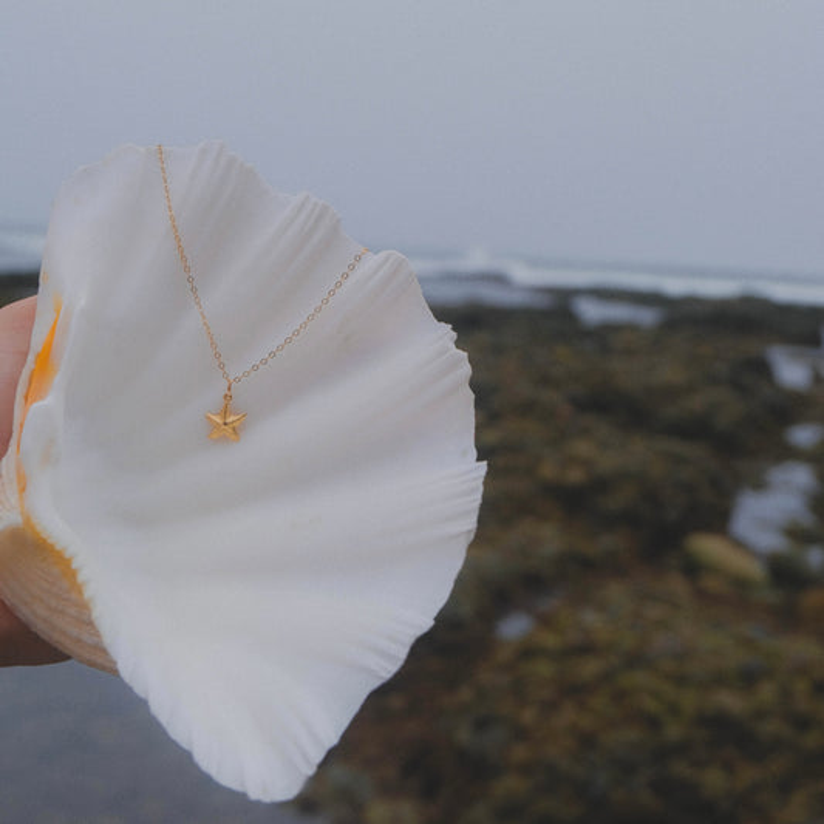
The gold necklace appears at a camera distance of 13.0 inches.
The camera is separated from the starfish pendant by 13.0 inches.
